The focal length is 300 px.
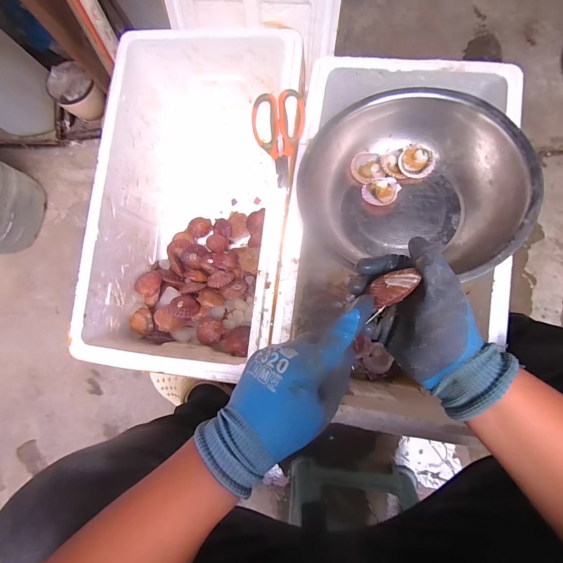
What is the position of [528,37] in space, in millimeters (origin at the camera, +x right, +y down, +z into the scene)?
(666, -657, 809)

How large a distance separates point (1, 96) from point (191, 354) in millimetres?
755

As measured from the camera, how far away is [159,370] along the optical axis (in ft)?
1.83

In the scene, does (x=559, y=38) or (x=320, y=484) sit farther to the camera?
(x=559, y=38)

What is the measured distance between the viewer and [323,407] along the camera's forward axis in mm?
254

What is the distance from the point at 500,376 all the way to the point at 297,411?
16.4 centimetres

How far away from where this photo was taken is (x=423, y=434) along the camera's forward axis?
1.582 ft

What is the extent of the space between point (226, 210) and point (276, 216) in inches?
12.40

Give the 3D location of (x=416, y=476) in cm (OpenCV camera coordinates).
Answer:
(31.9, 46.1, 71.1)

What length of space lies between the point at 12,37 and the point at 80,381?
2.821 feet

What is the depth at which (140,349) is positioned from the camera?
58.5cm

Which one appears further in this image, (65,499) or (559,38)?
(559,38)

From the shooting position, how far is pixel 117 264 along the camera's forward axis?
0.65 metres

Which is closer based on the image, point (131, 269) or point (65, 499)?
point (65, 499)

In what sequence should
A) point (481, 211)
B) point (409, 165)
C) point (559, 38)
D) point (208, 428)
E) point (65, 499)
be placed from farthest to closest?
point (559, 38), point (409, 165), point (481, 211), point (65, 499), point (208, 428)

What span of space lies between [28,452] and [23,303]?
41.6 cm

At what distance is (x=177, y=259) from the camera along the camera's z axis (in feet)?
2.47

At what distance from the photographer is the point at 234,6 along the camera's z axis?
0.68 m

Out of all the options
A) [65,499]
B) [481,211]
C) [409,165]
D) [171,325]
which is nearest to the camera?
[65,499]

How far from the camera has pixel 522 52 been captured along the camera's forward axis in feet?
2.67

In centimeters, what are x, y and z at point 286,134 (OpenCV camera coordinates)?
(0.8, -23.0, 46.8)

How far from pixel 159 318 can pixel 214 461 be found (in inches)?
19.42

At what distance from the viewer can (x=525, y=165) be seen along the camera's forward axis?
47.7 centimetres
